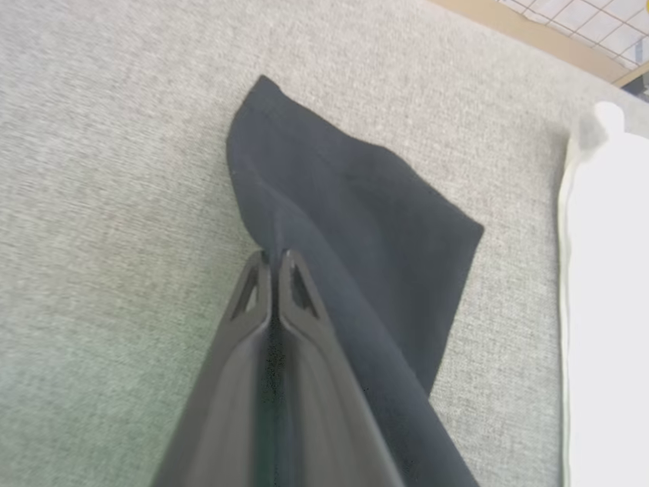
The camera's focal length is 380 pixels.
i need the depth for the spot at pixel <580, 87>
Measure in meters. About 0.246 m from the camera.
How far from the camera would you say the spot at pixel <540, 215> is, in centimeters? It's about 20.2 cm away.
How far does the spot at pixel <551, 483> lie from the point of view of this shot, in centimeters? About 16.9 cm.
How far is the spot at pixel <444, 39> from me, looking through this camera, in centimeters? It's roughly 22.4 cm from the lens.
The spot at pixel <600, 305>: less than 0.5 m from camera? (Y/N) Y
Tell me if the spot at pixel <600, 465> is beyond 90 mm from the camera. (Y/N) Y
